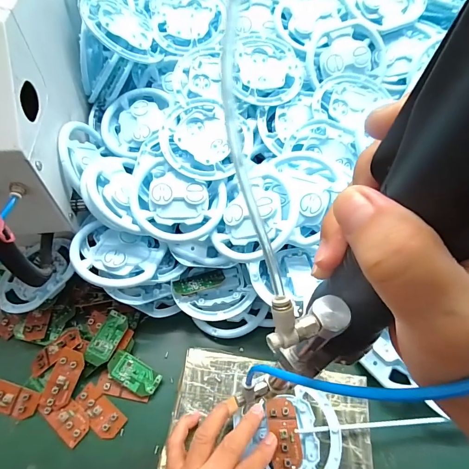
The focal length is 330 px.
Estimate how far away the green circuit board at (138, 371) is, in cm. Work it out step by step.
Opposite edges: (110, 359), (156, 390)
True size ≈ 6.3 cm
Apparent size = sqrt((156 - 110)^2 + (390 - 359)^2) = 55 px
Depth = focal length * true size / apparent size = 330 * 6.3 / 55 = 37.8 cm
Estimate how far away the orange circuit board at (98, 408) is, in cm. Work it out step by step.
Opposite edges: (80, 392), (118, 433)
True size ≈ 6.1 cm
Apparent size = sqrt((118 - 80)^2 + (433 - 392)^2) = 56 px
Depth = focal length * true size / apparent size = 330 * 6.1 / 56 = 35.9 cm
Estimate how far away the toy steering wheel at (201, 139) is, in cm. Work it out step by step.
Opposite edges: (197, 99), (197, 179)
True size ≈ 9.5 cm
Apparent size = 179 - 99 = 80 px
Depth = focal length * true size / apparent size = 330 * 9.5 / 80 = 39.2 cm
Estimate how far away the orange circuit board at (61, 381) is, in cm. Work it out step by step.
Opposite edges: (76, 350), (47, 414)
True size ≈ 7.7 cm
Apparent size = sqrt((76 - 47)^2 + (414 - 350)^2) = 70 px
Depth = focal length * true size / apparent size = 330 * 7.7 / 70 = 36.3 cm
